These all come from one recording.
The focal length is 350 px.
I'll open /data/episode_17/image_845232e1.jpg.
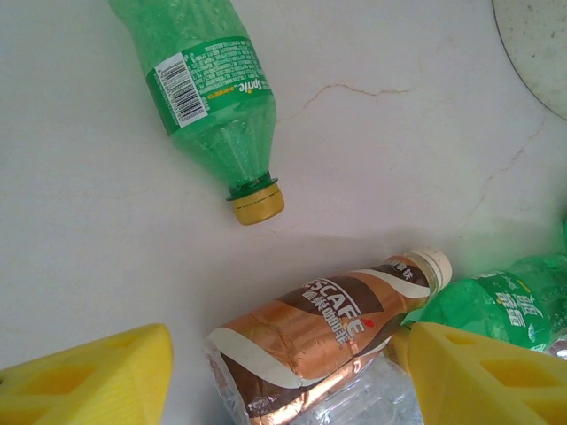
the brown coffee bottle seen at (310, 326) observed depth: 17.1 centimeters
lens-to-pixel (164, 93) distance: 16.7 centimeters
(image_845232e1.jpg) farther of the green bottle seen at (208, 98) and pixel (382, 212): Pixel (382, 212)
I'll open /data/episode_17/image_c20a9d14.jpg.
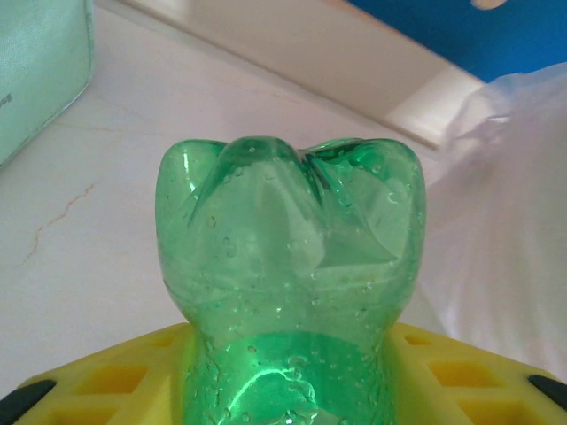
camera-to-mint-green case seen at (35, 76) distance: 27.3 centimeters
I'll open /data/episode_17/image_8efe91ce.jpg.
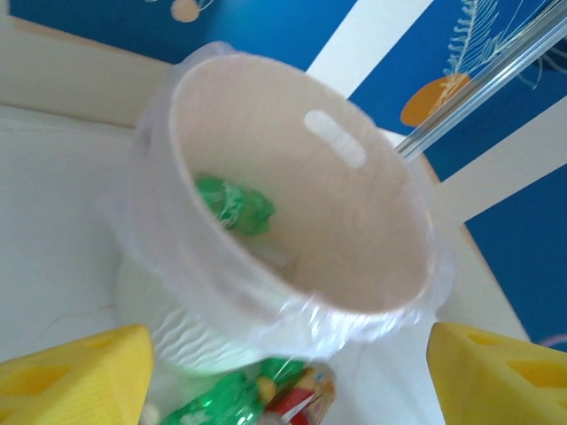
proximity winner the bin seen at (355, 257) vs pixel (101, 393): Pixel (101, 393)
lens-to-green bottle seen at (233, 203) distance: 40.9 centimeters
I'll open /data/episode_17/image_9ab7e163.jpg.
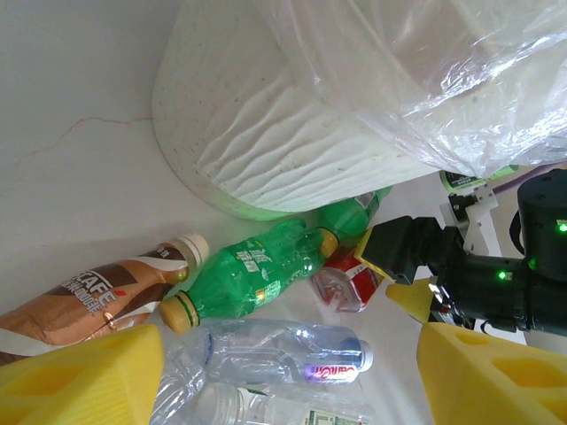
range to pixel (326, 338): 32.5 centimeters
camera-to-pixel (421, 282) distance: 39.5 centimeters
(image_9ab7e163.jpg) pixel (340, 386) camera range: 37.8 centimeters
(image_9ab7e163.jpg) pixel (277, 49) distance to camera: 16.8 centimeters
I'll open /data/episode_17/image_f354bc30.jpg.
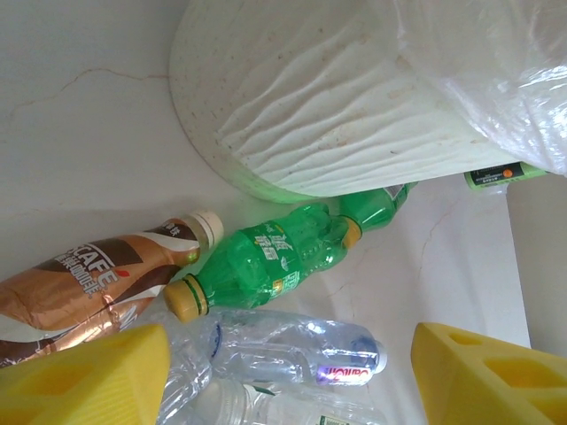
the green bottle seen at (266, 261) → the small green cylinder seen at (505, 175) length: 45.7 centimeters
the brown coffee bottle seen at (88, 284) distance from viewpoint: 18.9 centimeters
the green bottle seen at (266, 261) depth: 25.6 centimeters
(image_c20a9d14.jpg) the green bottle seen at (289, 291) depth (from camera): 7.6 centimeters
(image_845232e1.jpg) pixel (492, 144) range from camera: 29.1 centimeters
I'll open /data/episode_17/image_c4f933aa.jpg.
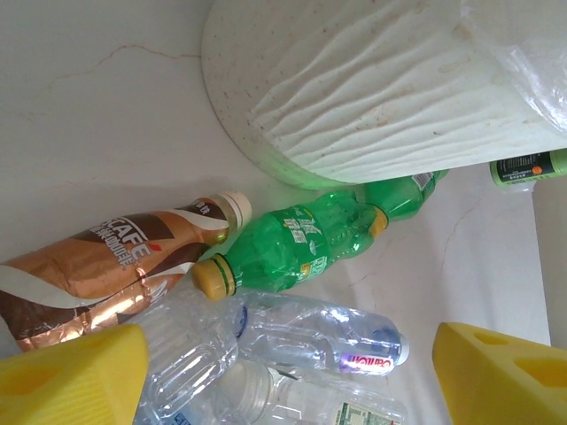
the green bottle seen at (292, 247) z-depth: 25.3 centimeters
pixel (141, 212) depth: 25.1 centimeters
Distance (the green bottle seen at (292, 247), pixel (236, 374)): 9.4 centimeters
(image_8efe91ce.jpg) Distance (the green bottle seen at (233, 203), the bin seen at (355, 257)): 15.5 centimeters
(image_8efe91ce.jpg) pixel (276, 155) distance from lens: 43.7 centimeters
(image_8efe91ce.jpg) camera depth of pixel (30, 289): 38.7 centimeters
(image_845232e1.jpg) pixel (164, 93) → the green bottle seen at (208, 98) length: 2.3 centimeters
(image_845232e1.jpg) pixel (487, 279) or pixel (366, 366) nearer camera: Pixel (366, 366)
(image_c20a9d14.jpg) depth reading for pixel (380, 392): 7.5 centimeters
